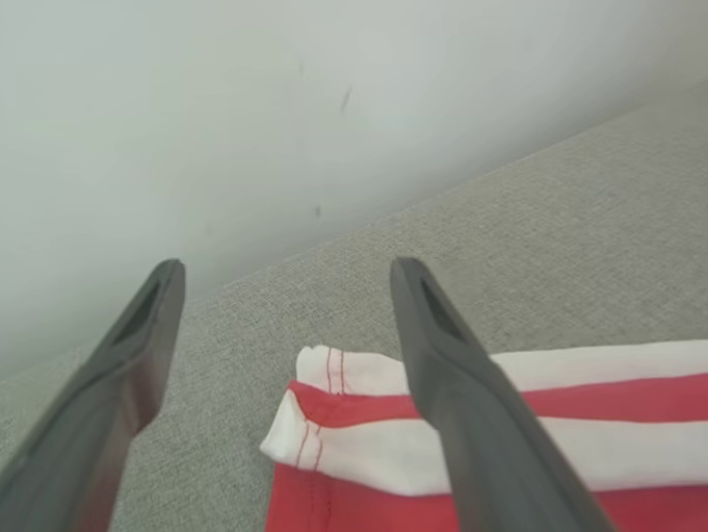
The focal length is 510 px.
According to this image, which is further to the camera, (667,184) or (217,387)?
(667,184)

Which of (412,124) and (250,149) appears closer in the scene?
(250,149)

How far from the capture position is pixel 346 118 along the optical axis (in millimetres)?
404

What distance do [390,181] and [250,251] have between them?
143mm

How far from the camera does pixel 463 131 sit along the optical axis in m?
0.48

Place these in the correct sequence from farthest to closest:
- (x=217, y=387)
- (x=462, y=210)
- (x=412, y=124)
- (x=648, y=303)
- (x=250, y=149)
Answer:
(x=412, y=124) > (x=250, y=149) > (x=462, y=210) > (x=648, y=303) > (x=217, y=387)

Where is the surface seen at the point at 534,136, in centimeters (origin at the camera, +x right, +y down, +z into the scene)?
(18.4, -13.3, 54.4)

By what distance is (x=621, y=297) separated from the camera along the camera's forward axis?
0.25 metres

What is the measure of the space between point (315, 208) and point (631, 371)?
11.33 inches

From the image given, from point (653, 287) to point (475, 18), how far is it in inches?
10.65

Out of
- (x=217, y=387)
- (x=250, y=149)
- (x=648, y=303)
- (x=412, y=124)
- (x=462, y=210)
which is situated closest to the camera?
(x=217, y=387)

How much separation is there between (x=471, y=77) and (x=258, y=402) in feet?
1.20

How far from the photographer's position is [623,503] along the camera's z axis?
161 millimetres

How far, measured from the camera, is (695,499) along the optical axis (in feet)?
0.53

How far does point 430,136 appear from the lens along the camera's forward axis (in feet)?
1.52

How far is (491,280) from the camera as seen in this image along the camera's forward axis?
0.832 ft

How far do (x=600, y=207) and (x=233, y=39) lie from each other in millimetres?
245

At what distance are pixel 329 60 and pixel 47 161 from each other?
207mm

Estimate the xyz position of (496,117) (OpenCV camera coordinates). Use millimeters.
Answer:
(133, -141, 496)

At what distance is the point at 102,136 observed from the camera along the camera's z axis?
0.30 meters

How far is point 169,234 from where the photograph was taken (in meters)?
0.37

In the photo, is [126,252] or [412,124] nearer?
[126,252]

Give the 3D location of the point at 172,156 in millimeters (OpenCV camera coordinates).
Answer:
(-127, -77, 340)
